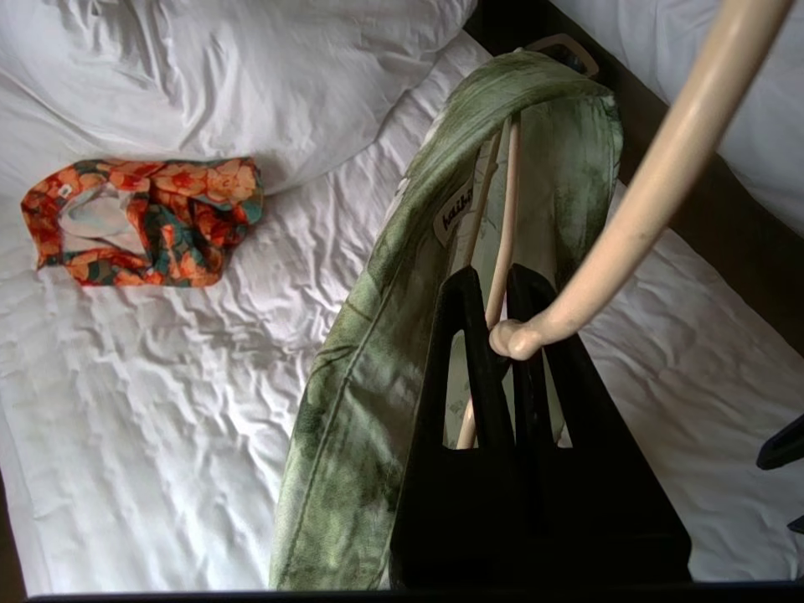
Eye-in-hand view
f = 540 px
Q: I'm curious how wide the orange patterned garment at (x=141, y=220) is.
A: 22.7 cm
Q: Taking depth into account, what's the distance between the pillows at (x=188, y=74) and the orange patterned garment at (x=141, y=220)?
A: 26.8 cm
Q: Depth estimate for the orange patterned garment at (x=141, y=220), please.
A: 92.9 cm
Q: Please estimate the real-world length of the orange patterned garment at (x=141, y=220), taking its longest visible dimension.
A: 44.7 cm
